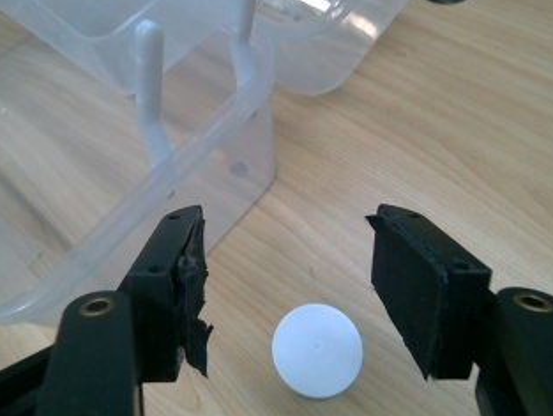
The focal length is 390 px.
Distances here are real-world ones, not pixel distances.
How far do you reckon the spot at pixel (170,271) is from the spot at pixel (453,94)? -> approx 294mm
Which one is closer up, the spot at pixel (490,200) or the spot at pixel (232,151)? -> The spot at pixel (232,151) is nearer the lens.
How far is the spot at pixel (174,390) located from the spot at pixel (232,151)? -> Around 139mm, point to point.
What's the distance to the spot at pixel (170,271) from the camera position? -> Roughly 72mm.
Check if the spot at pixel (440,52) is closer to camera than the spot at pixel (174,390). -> nope
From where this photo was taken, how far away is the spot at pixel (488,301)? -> About 73mm from the camera.
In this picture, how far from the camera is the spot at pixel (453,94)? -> It's about 301mm away.
